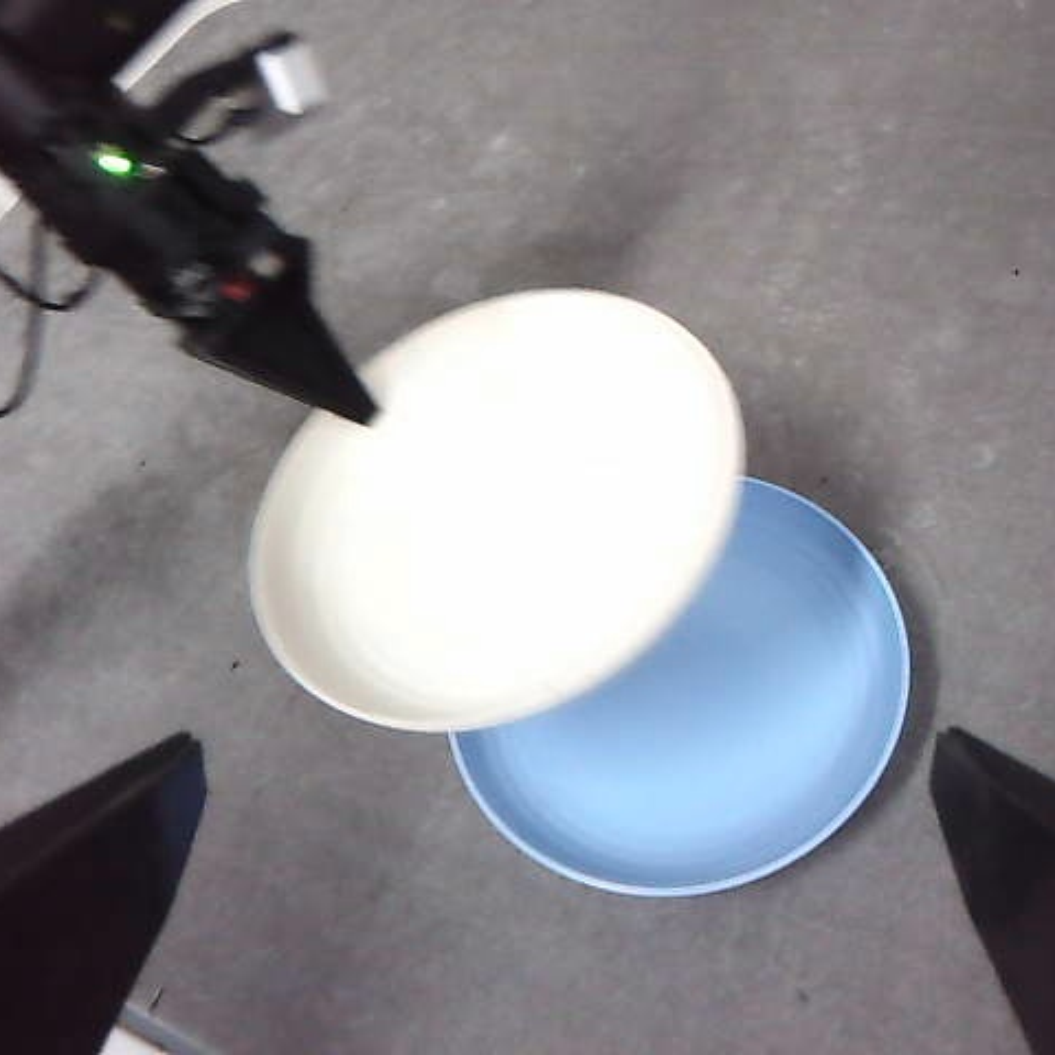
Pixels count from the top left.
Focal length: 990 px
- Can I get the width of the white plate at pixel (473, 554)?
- Roughly 7.9 inches.
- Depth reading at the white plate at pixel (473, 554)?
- Roughly 15.7 inches.
